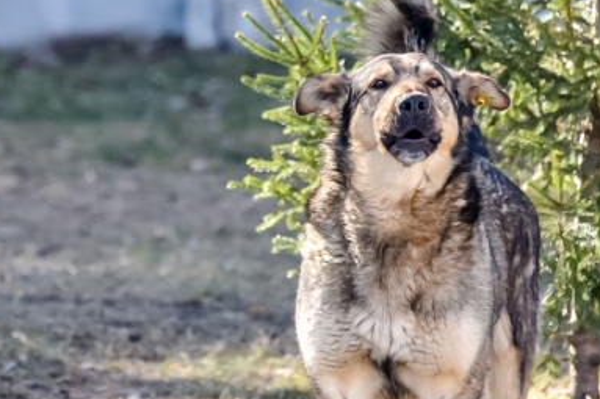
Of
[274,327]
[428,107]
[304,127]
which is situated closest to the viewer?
[428,107]

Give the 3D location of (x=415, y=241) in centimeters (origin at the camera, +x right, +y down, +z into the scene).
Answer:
(36, 13, 812)

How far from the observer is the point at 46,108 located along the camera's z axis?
82.1 ft

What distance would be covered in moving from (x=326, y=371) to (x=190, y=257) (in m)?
10.6

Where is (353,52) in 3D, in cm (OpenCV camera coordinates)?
(20, -55, 987)

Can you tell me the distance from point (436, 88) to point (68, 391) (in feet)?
16.8

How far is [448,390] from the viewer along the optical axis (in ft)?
26.3

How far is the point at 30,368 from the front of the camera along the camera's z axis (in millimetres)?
13591

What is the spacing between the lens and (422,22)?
916 centimetres

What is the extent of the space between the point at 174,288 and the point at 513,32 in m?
8.03

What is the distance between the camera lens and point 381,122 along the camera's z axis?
8122 mm

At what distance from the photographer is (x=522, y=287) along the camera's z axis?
917 cm

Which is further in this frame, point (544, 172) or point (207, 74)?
point (207, 74)

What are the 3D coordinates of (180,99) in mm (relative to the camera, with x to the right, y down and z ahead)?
(-1159, -976, 25531)

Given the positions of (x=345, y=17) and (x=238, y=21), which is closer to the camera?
(x=345, y=17)

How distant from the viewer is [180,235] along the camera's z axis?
65.6 ft

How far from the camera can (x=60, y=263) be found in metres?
18.3

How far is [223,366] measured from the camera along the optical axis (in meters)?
13.7

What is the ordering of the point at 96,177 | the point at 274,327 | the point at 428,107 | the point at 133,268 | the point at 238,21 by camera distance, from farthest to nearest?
the point at 238,21, the point at 96,177, the point at 133,268, the point at 274,327, the point at 428,107

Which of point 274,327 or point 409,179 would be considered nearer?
point 409,179

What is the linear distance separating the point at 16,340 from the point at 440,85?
6634 mm

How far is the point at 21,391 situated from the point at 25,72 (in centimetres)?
1373

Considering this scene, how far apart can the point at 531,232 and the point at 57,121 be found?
1575cm
